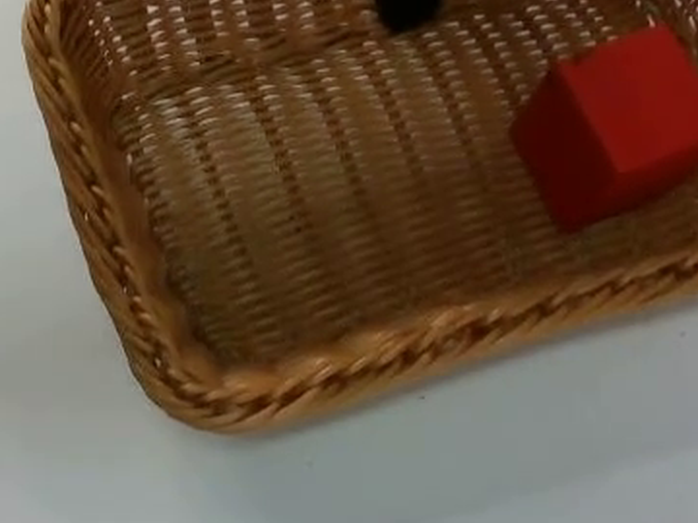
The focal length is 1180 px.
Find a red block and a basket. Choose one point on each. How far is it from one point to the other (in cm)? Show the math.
Red block: at (623, 121), depth: about 44.3 cm
Basket: at (313, 221), depth: about 48.2 cm
Offset across the image: about 11.5 cm
Depth offset = 48.2 - 44.3 = 3.9 cm
Distance = sqrt(offset across the image^2 + depth offset^2) = sqrt(11.5^2 + 3.9^2) = 12.1 cm
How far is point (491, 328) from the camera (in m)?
0.415
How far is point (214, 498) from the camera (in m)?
0.444
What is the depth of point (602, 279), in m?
0.421
